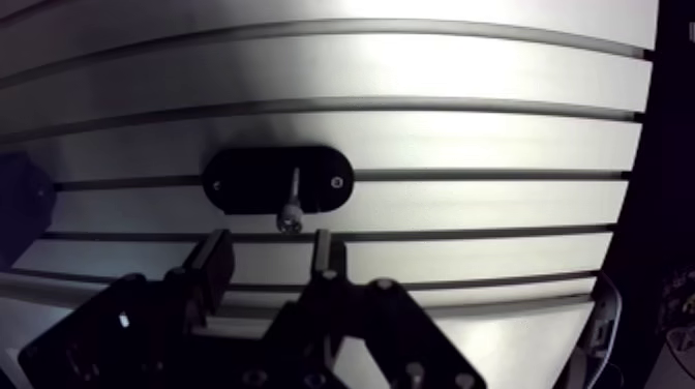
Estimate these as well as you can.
> What's the range from the camera to the spot at <119, 155>? Answer in cm. Roughly is fine. Just the number.
26
> how far between the spot at <351, 174> and the spot at <175, 205>
Answer in cm. Roughly is fine. Just the number.
14
> the camera and the spot at <351, 174> more than 10 cm apart?
Yep
> The spot at <487, 65> vs the spot at <175, 205>: is the first one nearer the camera?
Yep
